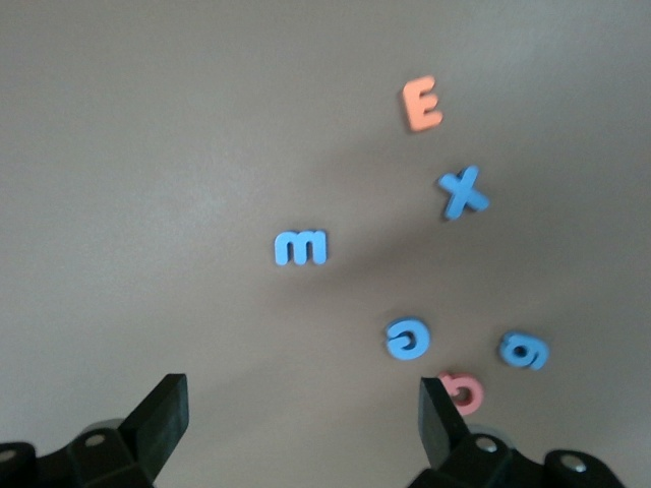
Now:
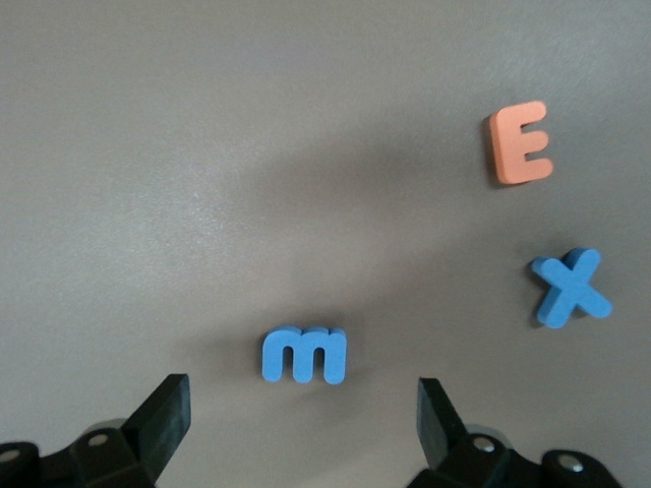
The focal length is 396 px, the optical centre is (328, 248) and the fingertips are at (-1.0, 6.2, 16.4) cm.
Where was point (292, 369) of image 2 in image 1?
[293, 257]
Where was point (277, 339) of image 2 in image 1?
[282, 237]
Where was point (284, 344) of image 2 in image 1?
[287, 240]
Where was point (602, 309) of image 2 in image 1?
[483, 203]
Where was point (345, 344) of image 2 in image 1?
[325, 238]
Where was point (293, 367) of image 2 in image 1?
[294, 256]
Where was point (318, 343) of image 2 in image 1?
[308, 238]
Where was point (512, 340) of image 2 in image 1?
[430, 231]
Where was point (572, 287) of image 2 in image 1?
[462, 191]
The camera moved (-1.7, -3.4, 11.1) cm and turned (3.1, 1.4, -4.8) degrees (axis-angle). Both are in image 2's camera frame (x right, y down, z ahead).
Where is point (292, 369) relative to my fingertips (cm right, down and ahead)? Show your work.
In image 1: (293, 257)
Lens distortion: small
Without the rotation = (293, 257) rotated by (-3.1, -1.4, 4.8) degrees = (282, 275)
Shift in y = 275 - 369 = -94 px
Pixels from centre = 275 - 248 = 27 px
Depth = (focal length · move down - pixels from centre · move ahead) / shift = (396 · (-3.4) - 27 · 11.1) / (-94) = (-1346.4 - 299.7) / (-94) = -1646.1 / (-94) = 17.5 cm
Right of the camera = (x - centre x) · depth / focal length = (292 - 328) · 17.5 / 396 = -1.6 cm
Down from the camera = (y - centre y) · depth / focal length = (369 - 248) · 17.5 / 396 = 5.3 cm
From the fingertips = (right, down, depth) - fingertips = (-1.6, 5.3, 17.5) - (-1.0, 6.2, 16.4) = (-0.6, -0.9, 1.1) cm
Between the fingers? maybe
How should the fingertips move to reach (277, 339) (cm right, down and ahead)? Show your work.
In image 1: (282, 237)
Lens distortion: small
Without the rotation = (282, 237) rotated by (-3.1, -1.4, 4.8) degrees = (272, 254)
Shift in y = 254 - 339 = -85 px
Pixels from centre = 254 - 248 = 6 px
Depth = (focal length · move down - pixels from centre · move ahead) / shift = (396 · (-3.4) - 6 · 11.1) / (-85) = (-1346.4 - 66.6) / (-85) = -1413 / (-85) = 16.6 cm
Right of the camera = (x - centre x) · depth / focal length = (277 - 328) · 16.6 / 396 = -2.1 cm
Down from the camera = (y - centre y) · depth / focal length = (339 - 248) · 16.6 / 396 = 3.8 cm
From the fingertips = (right, down, depth) - fingertips = (-2.1, 3.8, 16.6) - (-1.0, 6.2, 16.4) = (-1.1, -2.4, 0.2) cm
Between the fingers? no
